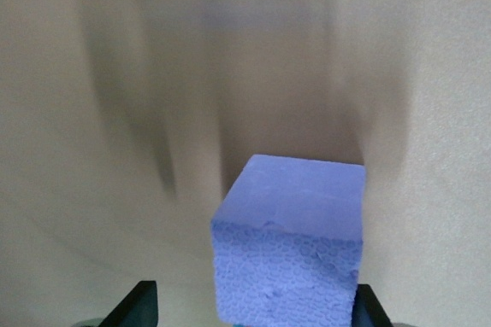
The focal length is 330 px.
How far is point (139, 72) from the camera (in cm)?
17.1
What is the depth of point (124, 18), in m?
0.16
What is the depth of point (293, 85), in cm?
15.5
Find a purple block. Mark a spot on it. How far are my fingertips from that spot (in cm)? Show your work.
Where the fingertips would meet: pixel (255, 300), depth: about 16.4 cm
Purple block: pixel (286, 226), depth: about 12.7 cm
Ahead = object depth - fingertip depth = 12.7 - 16.4 = -3.7 cm
Right of the fingertips: about 1.4 cm
Down from the fingertips: about -4.3 cm
Distance = sqrt(ahead^2 + right^2 + down^2) = sqrt((-3.7)^2 + 1.4^2 + (-4.3)^2) = 5.8 cm
